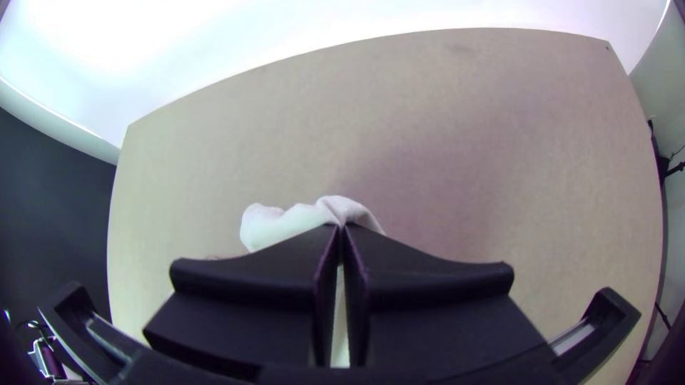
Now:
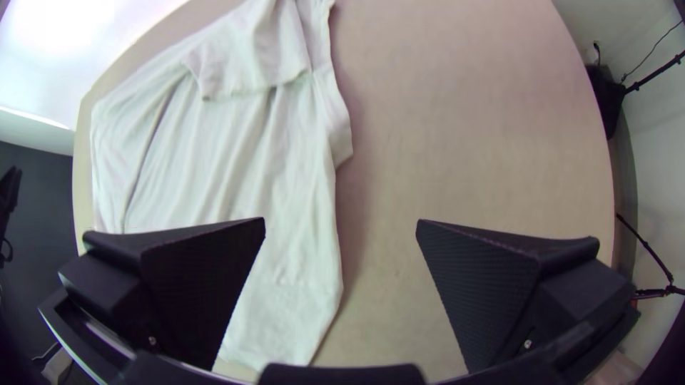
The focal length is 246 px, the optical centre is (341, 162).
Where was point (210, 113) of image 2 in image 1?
hidden
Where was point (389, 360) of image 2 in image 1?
out of view
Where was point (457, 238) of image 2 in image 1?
on the gripper
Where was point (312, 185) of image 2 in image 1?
hidden
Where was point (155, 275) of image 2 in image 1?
on the gripper
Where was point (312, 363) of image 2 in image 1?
out of view
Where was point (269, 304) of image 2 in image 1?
out of view
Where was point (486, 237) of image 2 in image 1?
on the gripper
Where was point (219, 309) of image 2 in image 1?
on the gripper
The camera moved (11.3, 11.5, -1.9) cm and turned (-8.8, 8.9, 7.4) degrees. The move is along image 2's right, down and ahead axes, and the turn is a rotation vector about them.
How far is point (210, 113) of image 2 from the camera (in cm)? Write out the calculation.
Same point in image 1: hidden, so can't triangulate
Estimated depth ≈ 27.1 cm
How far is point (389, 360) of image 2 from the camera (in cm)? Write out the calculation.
Same point in image 1: out of view, so can't triangulate
Estimated depth ≈ 19.3 cm
